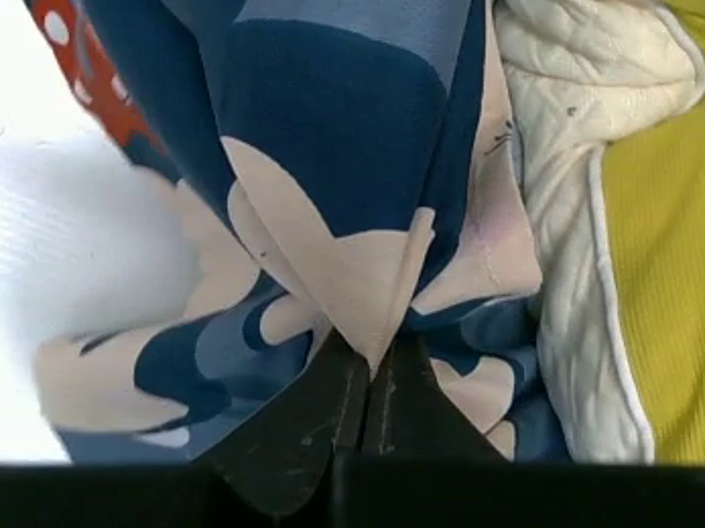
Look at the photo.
Along the camera's viewing axis, the surface at (537, 124) is 221mm out.
Looking at the surface at (240, 441) and the surface at (104, 169), what sits nearer the lens is the surface at (240, 441).
The photo places the surface at (303, 84) at a depth of 126mm.
From the lens, the surface at (118, 445) is about 263mm away.
